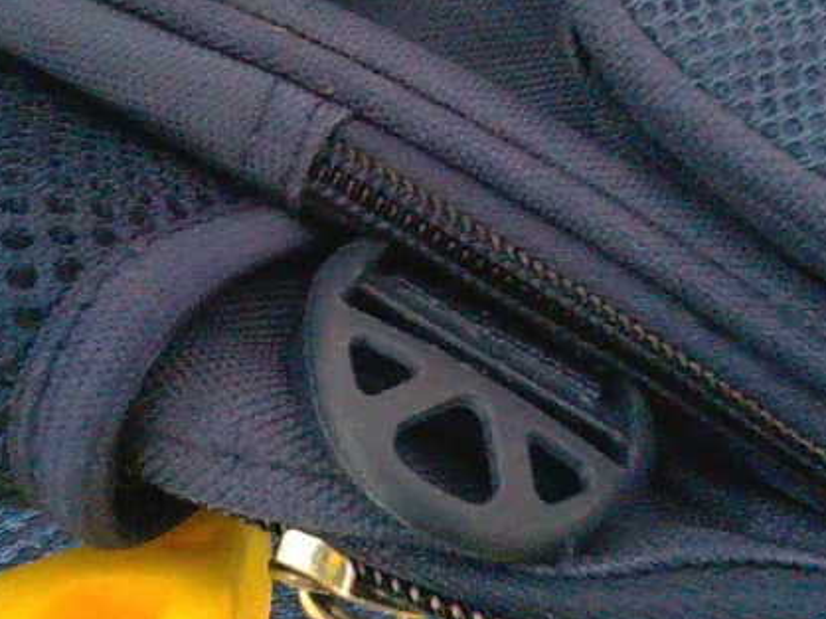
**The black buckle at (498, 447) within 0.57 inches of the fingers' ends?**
no

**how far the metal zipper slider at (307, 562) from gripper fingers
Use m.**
0.029

